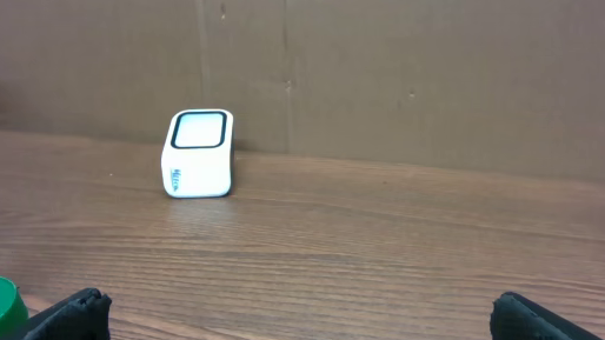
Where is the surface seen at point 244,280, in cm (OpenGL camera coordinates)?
(-5.6, -10.8, -37.3)

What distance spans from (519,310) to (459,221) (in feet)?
1.351

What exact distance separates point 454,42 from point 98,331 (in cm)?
55.4

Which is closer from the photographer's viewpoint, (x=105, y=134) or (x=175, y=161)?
(x=175, y=161)

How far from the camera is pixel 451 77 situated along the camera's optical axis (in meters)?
0.547

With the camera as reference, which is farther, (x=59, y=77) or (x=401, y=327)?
(x=59, y=77)

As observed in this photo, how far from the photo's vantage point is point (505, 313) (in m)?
0.088

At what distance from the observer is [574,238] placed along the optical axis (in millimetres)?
432

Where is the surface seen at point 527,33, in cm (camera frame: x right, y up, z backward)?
(30.3, 18.4, -50.4)

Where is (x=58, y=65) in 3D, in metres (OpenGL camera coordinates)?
(-0.444, 0.191, -0.699)

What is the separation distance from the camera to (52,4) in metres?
0.653

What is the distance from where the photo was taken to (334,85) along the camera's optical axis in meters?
0.591

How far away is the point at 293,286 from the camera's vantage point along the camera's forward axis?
364 mm

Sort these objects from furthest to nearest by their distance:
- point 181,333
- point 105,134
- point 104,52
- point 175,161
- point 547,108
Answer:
point 105,134 > point 104,52 > point 547,108 > point 175,161 > point 181,333

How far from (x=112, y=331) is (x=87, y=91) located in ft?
1.747

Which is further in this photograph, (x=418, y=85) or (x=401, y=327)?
(x=418, y=85)

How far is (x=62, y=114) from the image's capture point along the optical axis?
74.2 cm

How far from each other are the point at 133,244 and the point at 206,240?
0.262ft

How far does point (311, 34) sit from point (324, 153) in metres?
0.191

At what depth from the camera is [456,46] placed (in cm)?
53.0

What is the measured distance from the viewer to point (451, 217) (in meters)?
0.475

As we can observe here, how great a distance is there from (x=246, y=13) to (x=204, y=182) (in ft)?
0.877

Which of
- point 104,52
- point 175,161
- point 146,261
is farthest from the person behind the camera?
point 104,52
